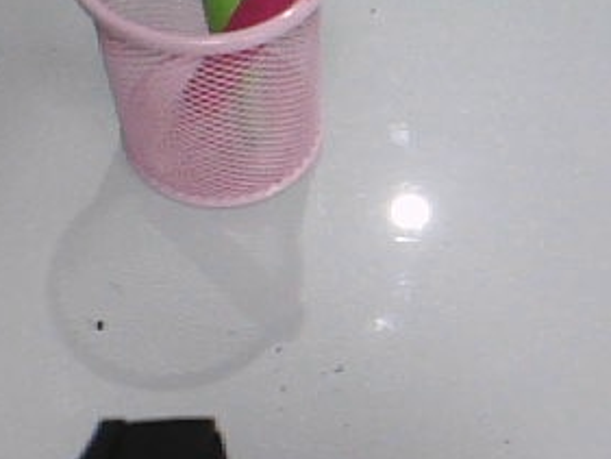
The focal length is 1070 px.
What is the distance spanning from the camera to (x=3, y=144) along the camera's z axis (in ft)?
1.45

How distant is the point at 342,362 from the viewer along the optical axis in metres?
0.39

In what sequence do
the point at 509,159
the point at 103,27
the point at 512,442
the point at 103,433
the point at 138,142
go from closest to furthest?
the point at 103,433 → the point at 103,27 → the point at 512,442 → the point at 138,142 → the point at 509,159

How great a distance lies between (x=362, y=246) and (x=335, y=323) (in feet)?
0.11

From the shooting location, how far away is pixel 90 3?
1.141 feet

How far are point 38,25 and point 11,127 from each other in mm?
55

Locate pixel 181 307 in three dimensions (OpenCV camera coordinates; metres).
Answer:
(-0.046, 0.029, 0.403)

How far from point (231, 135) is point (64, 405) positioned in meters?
0.11

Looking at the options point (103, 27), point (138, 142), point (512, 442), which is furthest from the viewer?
point (138, 142)

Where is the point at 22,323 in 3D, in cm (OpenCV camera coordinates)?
(-10.2, 3.4, 40.1)

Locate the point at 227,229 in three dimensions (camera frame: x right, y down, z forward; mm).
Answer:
(-30, 0, 421)

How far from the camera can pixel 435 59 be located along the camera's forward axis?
0.46 meters

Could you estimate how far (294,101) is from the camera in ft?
1.28

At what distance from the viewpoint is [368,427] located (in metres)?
0.38

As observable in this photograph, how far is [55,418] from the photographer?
15.04 inches

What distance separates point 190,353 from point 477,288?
0.11 m

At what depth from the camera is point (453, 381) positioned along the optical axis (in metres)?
0.39

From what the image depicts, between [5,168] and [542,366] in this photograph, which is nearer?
[542,366]

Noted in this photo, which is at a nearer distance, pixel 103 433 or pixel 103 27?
pixel 103 433

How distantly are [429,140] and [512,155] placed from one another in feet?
0.11

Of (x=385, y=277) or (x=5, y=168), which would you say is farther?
(x=5, y=168)

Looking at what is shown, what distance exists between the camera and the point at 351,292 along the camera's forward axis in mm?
405

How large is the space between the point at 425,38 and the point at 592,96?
0.256 ft
